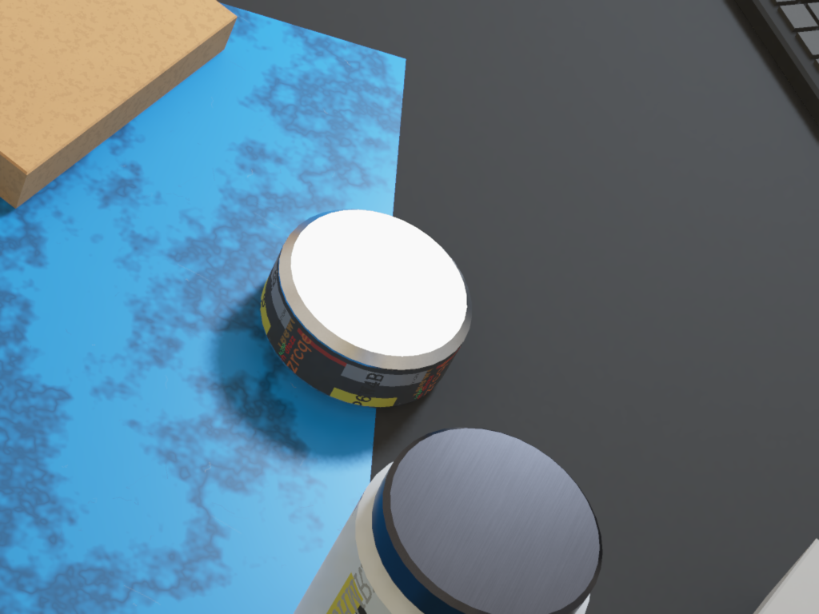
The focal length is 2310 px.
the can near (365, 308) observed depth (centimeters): 95
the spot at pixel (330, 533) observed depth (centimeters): 91
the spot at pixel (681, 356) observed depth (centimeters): 104
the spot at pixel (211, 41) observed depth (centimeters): 104
